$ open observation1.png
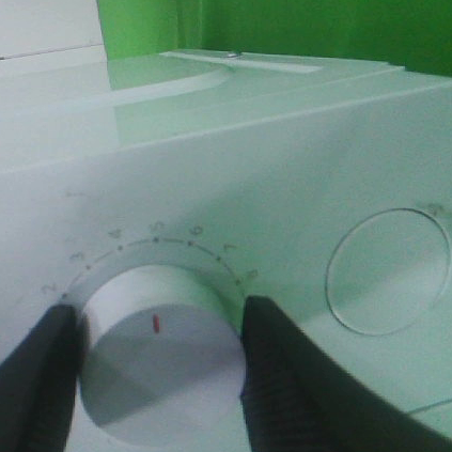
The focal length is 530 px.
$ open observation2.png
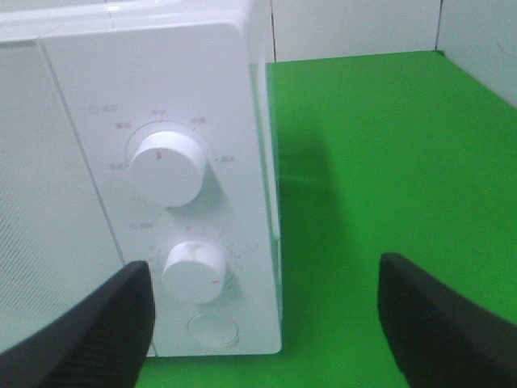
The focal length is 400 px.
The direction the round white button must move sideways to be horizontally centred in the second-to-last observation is left.
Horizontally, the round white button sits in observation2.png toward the left.
